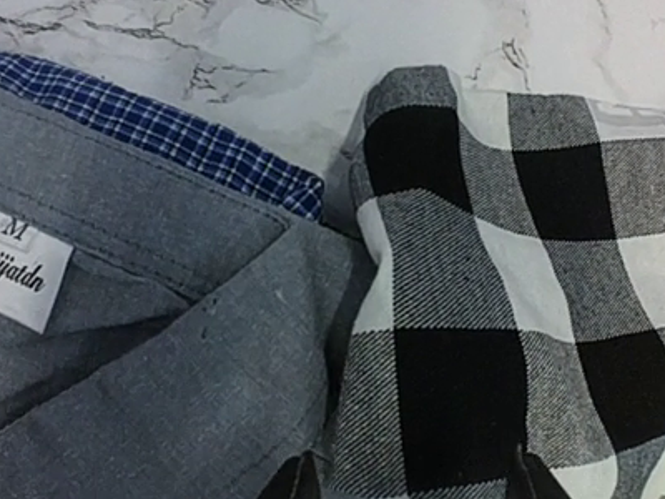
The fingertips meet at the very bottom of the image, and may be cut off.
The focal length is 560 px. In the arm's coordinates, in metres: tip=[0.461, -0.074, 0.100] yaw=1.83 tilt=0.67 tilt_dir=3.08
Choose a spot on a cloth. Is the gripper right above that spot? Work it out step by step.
Cloth: pixel (185, 138)
Where the gripper would land: (389, 452)
Offset right in the image: about -0.053 m
Offset up in the image: about 0.080 m
Image right, in the arm's axes = (cos(yaw), sin(yaw)) = (cos(1.83), sin(1.83)) = (-0.256, 0.967)
Image up, in the arm's axes = (-sin(yaw), cos(yaw)) = (-0.967, -0.256)
Move = offset right * image right + offset up * image up = -0.053 * (-0.256, 0.967) + 0.080 * (-0.967, -0.256) = (-0.064, -0.072) m
New position = tip + move = (0.461, -0.074) + (-0.064, -0.072) = (0.397, -0.146) m
Distance to move = sqrt((-0.064)^2 + (-0.072)^2) = 0.096 m
Lined up (within 0.02 m)? 0.096 >= 0.02, so no
